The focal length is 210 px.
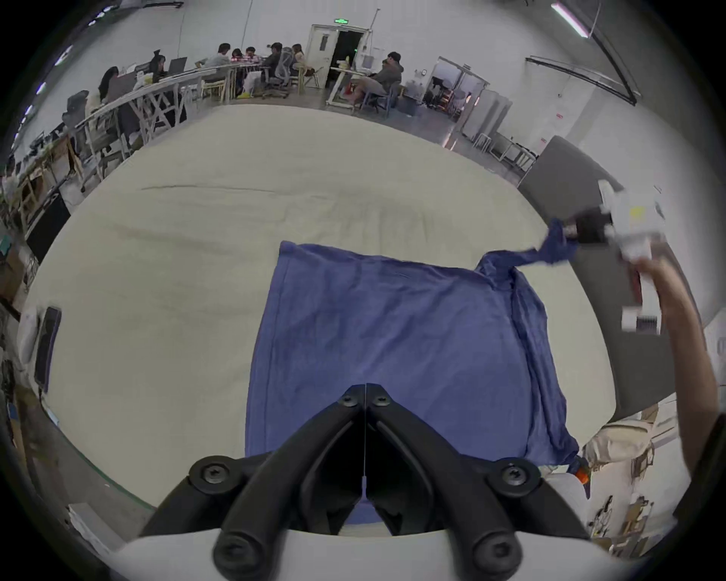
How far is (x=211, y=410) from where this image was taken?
0.175 meters

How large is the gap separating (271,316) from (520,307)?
45.5cm

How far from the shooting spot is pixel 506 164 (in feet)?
15.846

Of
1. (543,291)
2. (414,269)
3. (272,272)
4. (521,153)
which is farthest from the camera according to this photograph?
(521,153)

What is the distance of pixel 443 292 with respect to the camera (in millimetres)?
353

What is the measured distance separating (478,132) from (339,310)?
6.831 metres

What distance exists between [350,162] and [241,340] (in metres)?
0.535

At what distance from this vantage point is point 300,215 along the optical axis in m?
0.365

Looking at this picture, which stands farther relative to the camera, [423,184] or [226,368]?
[423,184]

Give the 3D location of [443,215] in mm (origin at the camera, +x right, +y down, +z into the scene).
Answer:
(204, -193, 505)

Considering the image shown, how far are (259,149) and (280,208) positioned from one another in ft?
1.006

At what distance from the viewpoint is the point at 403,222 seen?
0.432 m

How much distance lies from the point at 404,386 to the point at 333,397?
0.089 m

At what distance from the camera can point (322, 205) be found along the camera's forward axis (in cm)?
39.4

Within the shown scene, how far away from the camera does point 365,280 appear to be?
323mm

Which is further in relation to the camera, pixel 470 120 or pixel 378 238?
pixel 470 120

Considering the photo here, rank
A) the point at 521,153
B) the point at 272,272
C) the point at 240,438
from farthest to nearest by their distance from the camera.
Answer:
the point at 521,153, the point at 272,272, the point at 240,438

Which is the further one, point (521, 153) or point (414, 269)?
point (521, 153)

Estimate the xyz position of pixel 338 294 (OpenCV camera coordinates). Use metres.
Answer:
(-0.034, 0.005, 0.298)

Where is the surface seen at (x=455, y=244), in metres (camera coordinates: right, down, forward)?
(0.205, -0.103, 0.446)

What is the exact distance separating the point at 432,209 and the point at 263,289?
0.438 metres

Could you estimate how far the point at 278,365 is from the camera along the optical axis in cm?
22.5

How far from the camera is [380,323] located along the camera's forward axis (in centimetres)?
29.0
